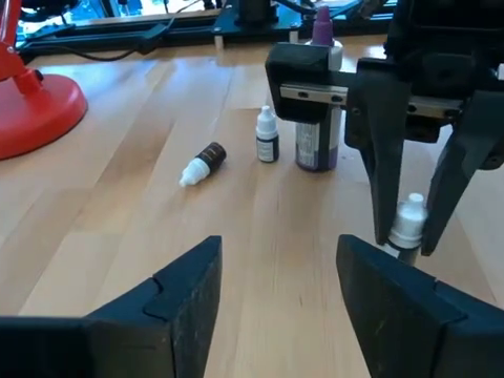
Which one's nearer, the small white bottle at pixel [268, 129] or the white cap at pixel [412, 213]? Return JSON. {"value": "white cap"}
I'd like to know the width of the white cap at pixel [412, 213]. I need it in metres. Return JSON. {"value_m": 0.012}
real length of the white cap at pixel [412, 213] in metres? Return JSON. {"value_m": 0.027}
